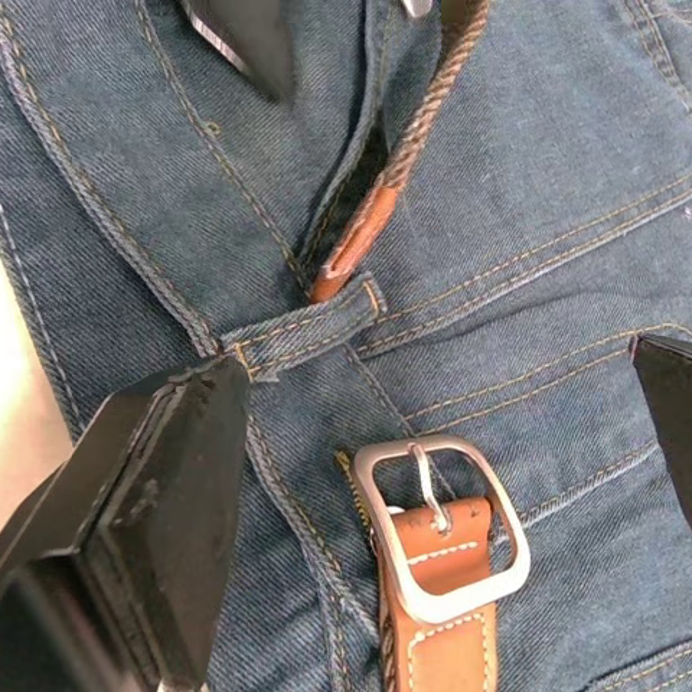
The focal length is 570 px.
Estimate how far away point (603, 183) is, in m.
0.178
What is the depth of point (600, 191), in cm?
17.6
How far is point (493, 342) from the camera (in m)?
0.150
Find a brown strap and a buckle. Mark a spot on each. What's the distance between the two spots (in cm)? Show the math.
Brown strap: at (450, 656), depth ~ 11.3 cm
Buckle: at (431, 609), depth ~ 10.8 cm
Gap across the image ~ 1.3 cm
Depth gap = 11.3 - 10.8 = 0.5 cm
Distance = sqrt(gap across the image**2 + depth gap**2) = sqrt(1.3**2 + 0.5**2) = 1.4 cm
